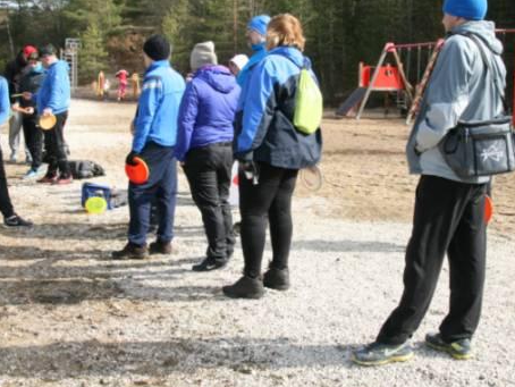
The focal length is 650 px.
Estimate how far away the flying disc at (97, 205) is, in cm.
691.0
